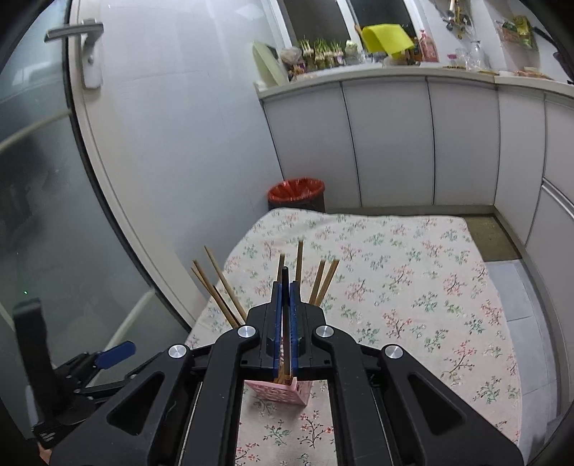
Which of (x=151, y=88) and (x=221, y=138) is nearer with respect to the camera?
(x=151, y=88)

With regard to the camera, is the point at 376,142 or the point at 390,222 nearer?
the point at 390,222

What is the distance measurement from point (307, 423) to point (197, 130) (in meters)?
0.767

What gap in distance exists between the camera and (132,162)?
0.991 feet

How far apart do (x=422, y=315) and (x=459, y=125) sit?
36.21 inches

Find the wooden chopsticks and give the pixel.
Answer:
[226,285]

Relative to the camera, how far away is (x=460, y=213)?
921 millimetres

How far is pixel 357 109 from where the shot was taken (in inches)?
33.04

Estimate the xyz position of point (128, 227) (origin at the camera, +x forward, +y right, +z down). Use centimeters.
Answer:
(30.5, -26.7, -1.1)

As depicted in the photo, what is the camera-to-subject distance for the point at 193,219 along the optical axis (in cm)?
60.9

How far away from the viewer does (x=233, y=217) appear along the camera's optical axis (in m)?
0.785

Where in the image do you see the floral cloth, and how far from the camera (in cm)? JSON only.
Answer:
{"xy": [413, 287], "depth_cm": 36.8}

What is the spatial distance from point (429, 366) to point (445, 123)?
98.3 cm

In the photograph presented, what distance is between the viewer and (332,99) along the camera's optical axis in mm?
848

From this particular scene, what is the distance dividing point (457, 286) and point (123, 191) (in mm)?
628

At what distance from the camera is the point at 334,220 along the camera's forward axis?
0.618 meters

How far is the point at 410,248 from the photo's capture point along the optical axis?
44.9cm

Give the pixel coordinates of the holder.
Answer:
[287,391]

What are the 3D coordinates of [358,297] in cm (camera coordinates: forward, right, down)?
(39.1, 13.6, 12.0)

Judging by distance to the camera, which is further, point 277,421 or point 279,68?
point 279,68
